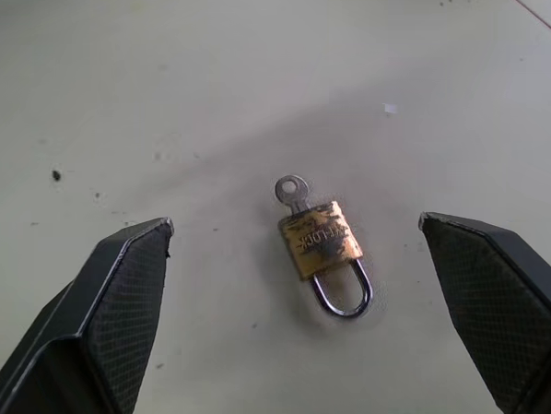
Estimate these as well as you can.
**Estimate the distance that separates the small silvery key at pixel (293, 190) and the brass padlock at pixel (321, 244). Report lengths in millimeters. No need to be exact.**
23mm

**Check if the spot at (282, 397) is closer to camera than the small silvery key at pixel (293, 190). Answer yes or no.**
yes

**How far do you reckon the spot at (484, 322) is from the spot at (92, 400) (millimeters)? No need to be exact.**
76mm

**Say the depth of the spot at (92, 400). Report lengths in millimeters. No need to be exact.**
62mm

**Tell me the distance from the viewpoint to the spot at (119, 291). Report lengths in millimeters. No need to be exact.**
67mm

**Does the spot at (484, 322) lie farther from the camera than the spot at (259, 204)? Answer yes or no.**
no

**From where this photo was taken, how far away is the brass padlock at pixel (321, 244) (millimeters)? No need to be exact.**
114mm

